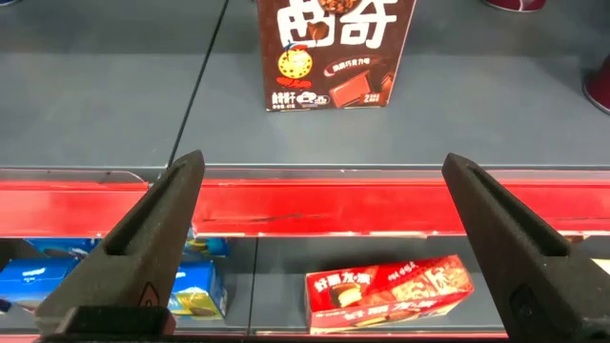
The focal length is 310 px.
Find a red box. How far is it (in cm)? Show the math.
Location: (360, 296)
Endpoints: (306, 304), (472, 283)
Apparent size = sqrt((472 - 306)^2 + (304 - 283)^2) = 167 px
Actual size: about 24.6 cm
Distance from the camera = focal length * actual size / apparent size = 310 * 24.6 / 167 = 45.7 cm
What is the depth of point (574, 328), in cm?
6.2
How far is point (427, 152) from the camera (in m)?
0.207
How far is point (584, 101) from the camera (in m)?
0.237
